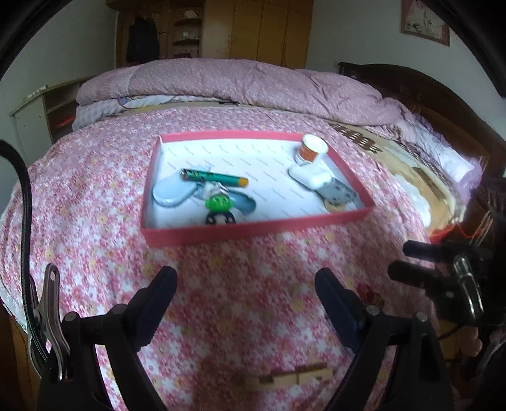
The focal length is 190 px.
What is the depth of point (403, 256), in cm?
20.7
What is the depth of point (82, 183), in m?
0.208
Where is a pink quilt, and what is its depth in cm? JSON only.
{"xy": [245, 311], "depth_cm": 15.4}
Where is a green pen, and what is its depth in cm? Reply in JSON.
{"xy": [188, 174], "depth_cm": 20.0}
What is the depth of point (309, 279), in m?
0.181
